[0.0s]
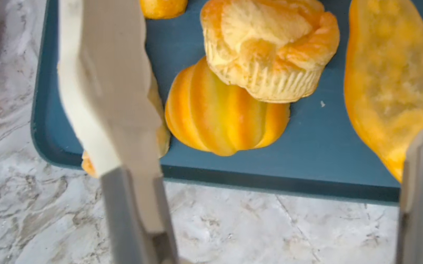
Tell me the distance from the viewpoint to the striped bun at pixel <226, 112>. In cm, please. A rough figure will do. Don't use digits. Twenty-three centimetres.
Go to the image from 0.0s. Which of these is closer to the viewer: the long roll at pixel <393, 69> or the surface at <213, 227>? The long roll at pixel <393, 69>.
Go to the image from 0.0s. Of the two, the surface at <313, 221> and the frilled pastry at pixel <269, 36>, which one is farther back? The surface at <313, 221>.
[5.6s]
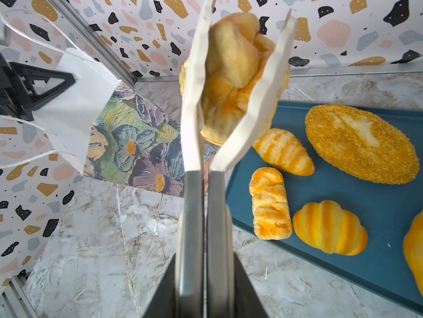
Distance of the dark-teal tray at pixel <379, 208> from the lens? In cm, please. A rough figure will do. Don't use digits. Thirty centimetres.
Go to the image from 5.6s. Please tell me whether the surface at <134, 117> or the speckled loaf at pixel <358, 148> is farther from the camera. The speckled loaf at pixel <358, 148>.
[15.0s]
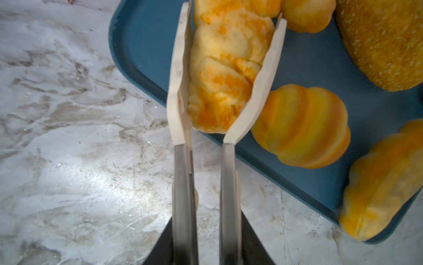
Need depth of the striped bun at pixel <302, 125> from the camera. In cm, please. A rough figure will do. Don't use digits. Eleven centimetres.
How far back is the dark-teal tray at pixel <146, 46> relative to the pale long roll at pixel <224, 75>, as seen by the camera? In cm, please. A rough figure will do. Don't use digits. Three centimetres.
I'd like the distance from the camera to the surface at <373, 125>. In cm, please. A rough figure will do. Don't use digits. Eighteen centimetres.
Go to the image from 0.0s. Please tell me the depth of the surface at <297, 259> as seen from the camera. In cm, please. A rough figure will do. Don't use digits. Twenty-five centimetres.
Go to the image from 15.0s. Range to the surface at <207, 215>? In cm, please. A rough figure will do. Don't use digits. Sixteen centimetres.
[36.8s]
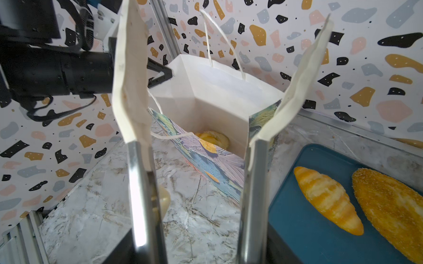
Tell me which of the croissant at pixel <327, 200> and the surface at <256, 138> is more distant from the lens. The croissant at pixel <327, 200>.
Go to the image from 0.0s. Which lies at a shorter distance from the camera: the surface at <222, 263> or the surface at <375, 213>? The surface at <375, 213>.
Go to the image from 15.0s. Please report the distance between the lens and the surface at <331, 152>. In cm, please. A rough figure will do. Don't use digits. Twelve centimetres.
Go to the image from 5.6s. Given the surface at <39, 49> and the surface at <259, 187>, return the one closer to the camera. The surface at <259, 187>.
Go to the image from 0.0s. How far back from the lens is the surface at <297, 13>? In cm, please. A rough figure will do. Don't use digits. Twenty-two centimetres.
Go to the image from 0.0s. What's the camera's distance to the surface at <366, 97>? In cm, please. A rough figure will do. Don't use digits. Twenty centimetres.
